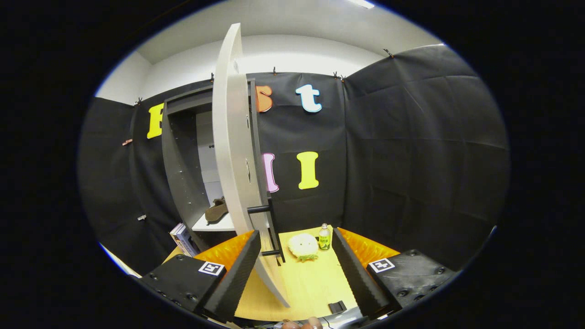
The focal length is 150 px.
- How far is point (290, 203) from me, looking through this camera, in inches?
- Estimated at 44.4 in.
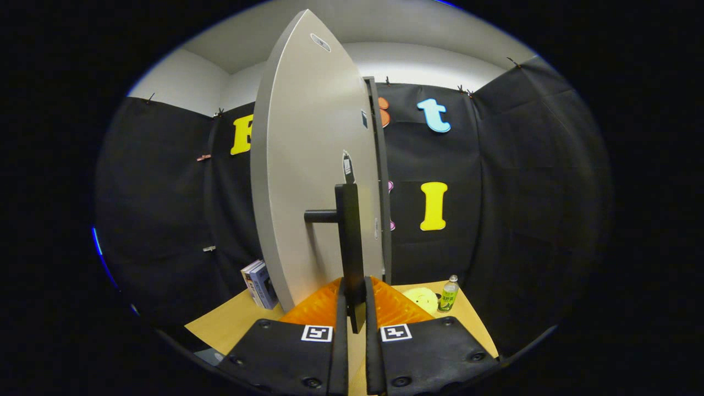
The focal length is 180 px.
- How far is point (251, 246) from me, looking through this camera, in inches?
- Estimated at 35.6 in.
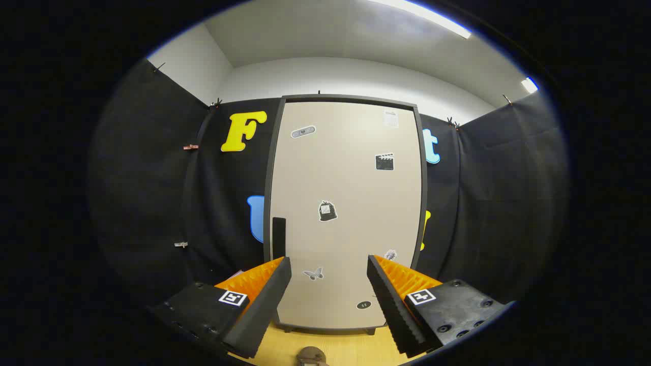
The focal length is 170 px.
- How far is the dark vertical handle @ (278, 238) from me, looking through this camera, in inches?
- Estimated at 13.1 in.
